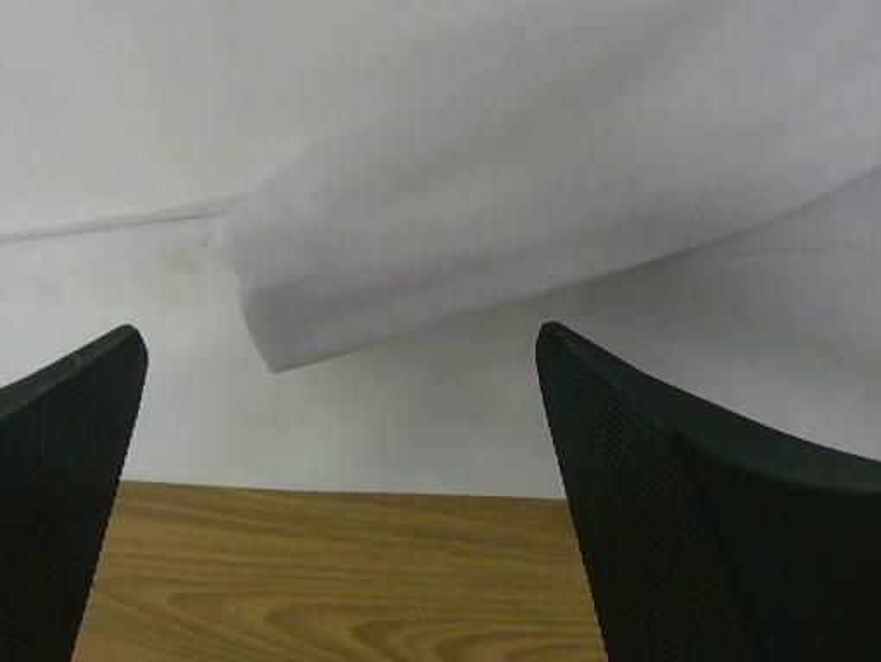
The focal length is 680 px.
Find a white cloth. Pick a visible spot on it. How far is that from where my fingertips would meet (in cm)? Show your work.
Where the fingertips would meet: at (336, 340), depth ~ 14.9 cm
White cloth: at (641, 121), depth ~ 14.9 cm
Forward = object depth - fingertip depth = 14.9 - 14.9 = 0.0 cm
Right of the fingertips ~ 6.7 cm
Down from the fingertips ~ -4.8 cm
Distance = sqrt(forward**2 + right**2 + down**2) = sqrt(0.0**2 + 6.7**2 + (-4.8)**2) = 8.2 cm
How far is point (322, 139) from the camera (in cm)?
18.2
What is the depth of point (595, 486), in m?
0.11
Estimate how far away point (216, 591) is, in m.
0.25
